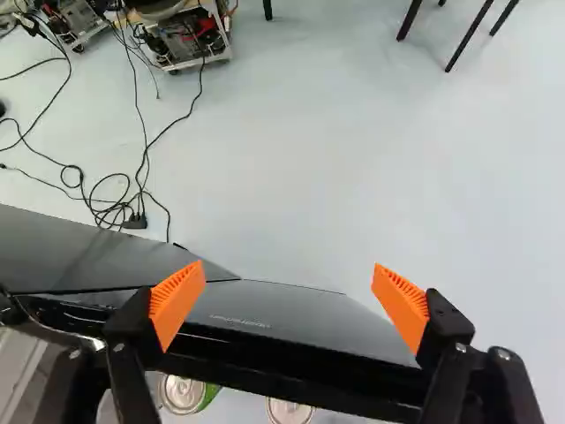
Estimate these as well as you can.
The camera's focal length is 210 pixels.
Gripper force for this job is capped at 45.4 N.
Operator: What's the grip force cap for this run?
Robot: The grip force is capped at 45.4 N.
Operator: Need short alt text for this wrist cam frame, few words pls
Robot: Gripper above glossy black panel and cans
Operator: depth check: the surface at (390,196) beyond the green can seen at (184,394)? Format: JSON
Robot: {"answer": true}
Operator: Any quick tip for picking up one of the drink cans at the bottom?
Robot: Grip the sides gently, keep upright
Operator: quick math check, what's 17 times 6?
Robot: 17 times 6 is 102.
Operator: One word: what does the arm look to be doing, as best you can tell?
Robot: Reaching
